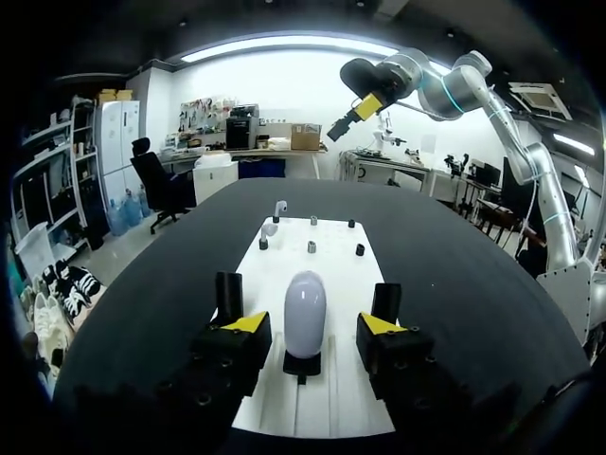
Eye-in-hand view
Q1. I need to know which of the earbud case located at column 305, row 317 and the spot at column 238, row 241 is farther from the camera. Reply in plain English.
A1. The farther one is the spot at column 238, row 241.

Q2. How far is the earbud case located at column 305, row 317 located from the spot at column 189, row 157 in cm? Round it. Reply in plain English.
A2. About 304 cm, straight-line.

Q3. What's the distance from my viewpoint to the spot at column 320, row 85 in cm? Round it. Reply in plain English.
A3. The camera is 236 cm from the spot at column 320, row 85.

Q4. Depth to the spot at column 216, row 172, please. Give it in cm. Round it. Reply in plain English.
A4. About 184 cm.

